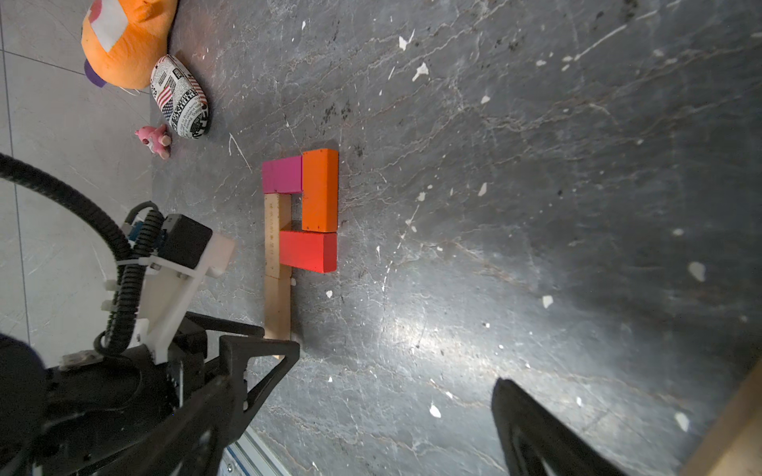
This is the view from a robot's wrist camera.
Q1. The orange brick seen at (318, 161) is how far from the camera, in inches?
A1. 8.2 inches

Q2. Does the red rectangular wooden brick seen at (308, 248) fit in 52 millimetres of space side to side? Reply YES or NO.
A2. YES

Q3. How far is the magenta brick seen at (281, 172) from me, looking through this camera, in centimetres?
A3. 23.8 centimetres

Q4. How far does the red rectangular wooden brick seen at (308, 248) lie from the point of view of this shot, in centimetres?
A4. 22.1 centimetres

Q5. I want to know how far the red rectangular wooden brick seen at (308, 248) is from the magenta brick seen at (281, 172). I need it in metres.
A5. 0.070 metres

